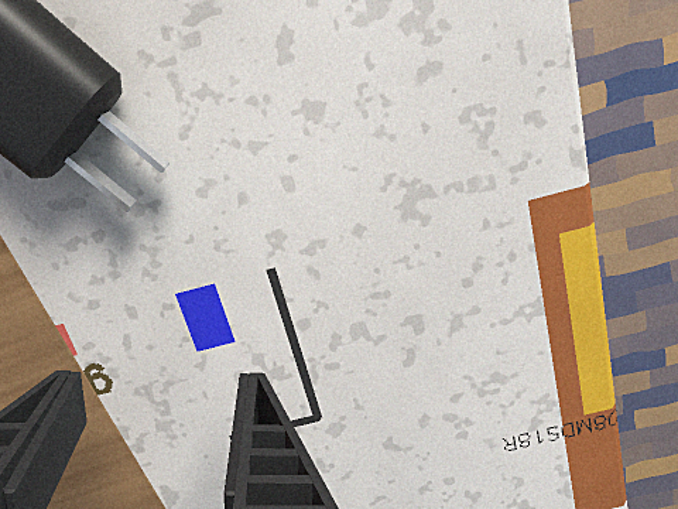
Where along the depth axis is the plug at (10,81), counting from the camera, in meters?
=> Somewhere near 0.127 m.
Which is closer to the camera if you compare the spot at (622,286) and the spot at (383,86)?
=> Should be the spot at (383,86).
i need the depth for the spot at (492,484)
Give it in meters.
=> About 0.195 m from the camera.
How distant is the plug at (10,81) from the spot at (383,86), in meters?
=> The distance is about 0.082 m.
